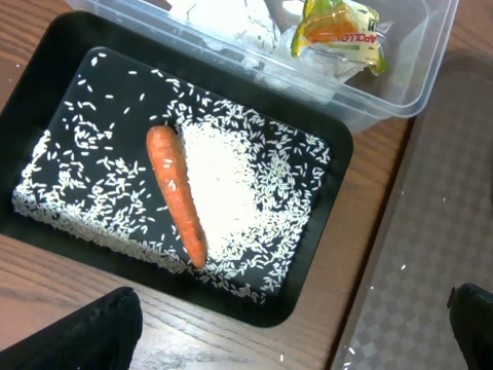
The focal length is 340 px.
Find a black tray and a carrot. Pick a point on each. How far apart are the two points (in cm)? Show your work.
Black tray: pixel (79, 31), depth ≈ 28.7 cm
Carrot: pixel (163, 144), depth ≈ 28.2 cm
Gap in the image plane ≈ 12.5 cm
Depth gap = 28.7 - 28.2 = 0.5 cm
Total distance = sqrt(gap in the image plane^2 + depth gap^2) = sqrt(12.5^2 + 0.5^2) = 12.5 cm
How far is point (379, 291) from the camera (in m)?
0.322
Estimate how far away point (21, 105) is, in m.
0.269
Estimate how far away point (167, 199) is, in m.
0.287
